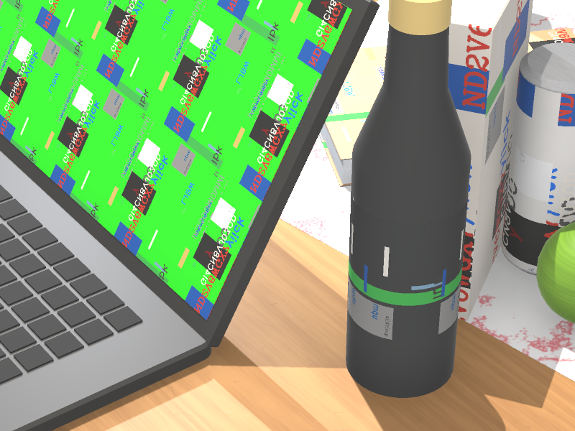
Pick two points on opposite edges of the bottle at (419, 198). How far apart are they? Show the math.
Actual span ≈ 5.9 cm
Opposite edges: (350, 196), (467, 200)
Apparent span = √((467 - 350)² + (200 - 196)²) = 117 px
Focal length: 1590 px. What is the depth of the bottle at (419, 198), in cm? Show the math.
Depth = focal length · actual span / apparent span = 1590 · 5.9 / 117 = 80.2 cm
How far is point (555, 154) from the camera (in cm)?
89.1
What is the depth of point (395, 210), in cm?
78.8
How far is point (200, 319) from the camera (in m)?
0.88
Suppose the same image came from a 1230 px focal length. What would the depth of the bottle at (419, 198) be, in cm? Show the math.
Depth = focal length · actual span / apparent span = 1230 · 5.9 / 117 = 62.0 cm
